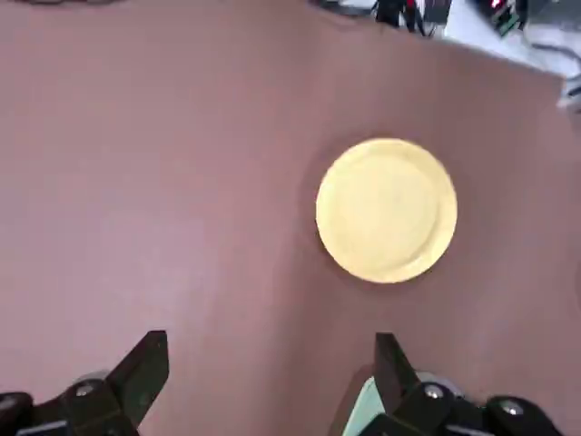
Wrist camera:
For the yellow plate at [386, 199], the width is 19 centimetres.
